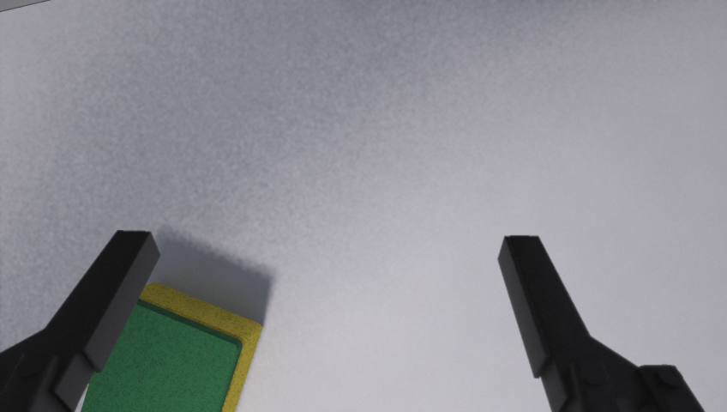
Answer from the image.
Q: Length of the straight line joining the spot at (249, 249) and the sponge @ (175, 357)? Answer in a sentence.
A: The distance of the spot at (249, 249) from the sponge @ (175, 357) is about 6.9 cm.
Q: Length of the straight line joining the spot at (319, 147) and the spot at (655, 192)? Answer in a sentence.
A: The distance of the spot at (319, 147) from the spot at (655, 192) is about 18.1 cm.
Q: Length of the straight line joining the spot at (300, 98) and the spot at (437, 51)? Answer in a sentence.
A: The distance of the spot at (300, 98) from the spot at (437, 51) is about 8.1 cm.
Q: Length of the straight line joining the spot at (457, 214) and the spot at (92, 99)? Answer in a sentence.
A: The distance of the spot at (457, 214) from the spot at (92, 99) is about 23.2 cm.
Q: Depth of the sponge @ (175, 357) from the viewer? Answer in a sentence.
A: Looking through the camera, the sponge @ (175, 357) is about 23.0 cm away.
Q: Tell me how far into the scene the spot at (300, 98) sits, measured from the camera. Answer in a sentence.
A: The distance between the lens and the spot at (300, 98) is 25.0 cm.
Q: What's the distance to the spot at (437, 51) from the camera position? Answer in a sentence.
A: The spot at (437, 51) is at a depth of 23.8 cm.
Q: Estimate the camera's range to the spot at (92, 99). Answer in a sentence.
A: Seen from the camera, the spot at (92, 99) lies at a depth of 26.8 cm.
